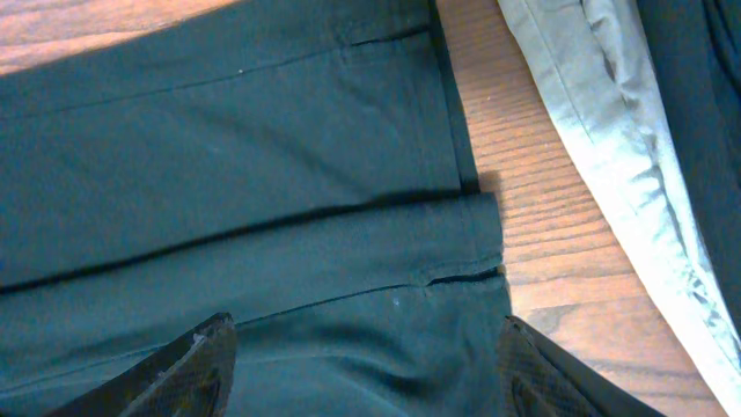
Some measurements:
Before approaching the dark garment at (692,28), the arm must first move 14.0 centimeters to the right and 7.4 centimeters up.
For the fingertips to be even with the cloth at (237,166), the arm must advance 14.5 centimeters.
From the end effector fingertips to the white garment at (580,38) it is 18.2 centimeters.
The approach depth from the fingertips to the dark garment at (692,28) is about 10.8 centimeters.
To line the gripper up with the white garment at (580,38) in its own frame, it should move 10.5 centimeters to the right and 7.0 centimeters up.
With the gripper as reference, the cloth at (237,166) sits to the left.
